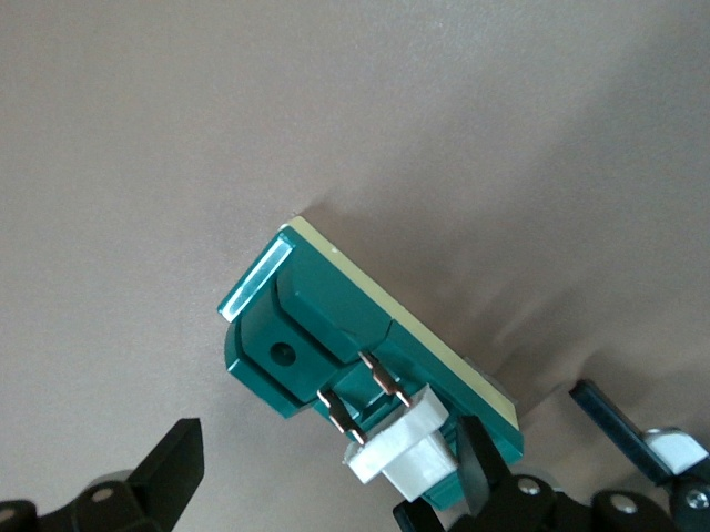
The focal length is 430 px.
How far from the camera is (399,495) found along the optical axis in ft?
0.67

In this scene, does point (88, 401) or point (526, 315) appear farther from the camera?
point (88, 401)

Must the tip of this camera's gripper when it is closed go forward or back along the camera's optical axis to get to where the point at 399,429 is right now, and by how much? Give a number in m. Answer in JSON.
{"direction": "back", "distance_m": 0.026}

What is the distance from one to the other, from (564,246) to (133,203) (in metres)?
0.17

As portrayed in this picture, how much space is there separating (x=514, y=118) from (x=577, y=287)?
6.6 centimetres

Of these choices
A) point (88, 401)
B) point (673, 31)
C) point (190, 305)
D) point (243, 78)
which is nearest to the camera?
point (673, 31)

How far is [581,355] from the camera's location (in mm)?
166

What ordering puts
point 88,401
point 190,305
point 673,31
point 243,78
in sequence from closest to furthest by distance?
point 673,31, point 243,78, point 190,305, point 88,401

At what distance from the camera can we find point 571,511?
0.330 feet

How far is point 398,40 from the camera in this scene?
0.476ft

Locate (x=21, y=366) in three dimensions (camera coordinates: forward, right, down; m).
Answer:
(0.224, -0.177, 0.052)

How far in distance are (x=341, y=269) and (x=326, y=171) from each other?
0.125 feet

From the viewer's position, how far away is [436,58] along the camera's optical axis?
0.14 metres

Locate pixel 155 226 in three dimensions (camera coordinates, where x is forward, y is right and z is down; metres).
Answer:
(0.184, -0.087, -0.018)

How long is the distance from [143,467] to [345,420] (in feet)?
0.21

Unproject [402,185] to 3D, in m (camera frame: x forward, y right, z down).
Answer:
(0.160, 0.016, -0.031)

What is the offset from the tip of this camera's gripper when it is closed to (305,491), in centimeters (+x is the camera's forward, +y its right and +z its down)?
(4.9, -1.5, 5.2)

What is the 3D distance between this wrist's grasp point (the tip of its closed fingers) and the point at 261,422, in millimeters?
57

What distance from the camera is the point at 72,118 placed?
17.6cm

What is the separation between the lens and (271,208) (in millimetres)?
172

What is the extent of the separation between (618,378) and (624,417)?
1.5cm

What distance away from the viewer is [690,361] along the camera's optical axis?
6.28 inches

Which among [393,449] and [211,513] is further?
[211,513]

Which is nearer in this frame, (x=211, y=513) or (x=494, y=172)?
(x=494, y=172)

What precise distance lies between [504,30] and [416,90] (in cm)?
3.3

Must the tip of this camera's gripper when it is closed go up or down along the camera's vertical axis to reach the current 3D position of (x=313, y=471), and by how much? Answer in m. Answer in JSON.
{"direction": "down", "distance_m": 0.040}

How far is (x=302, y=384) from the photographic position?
0.462ft
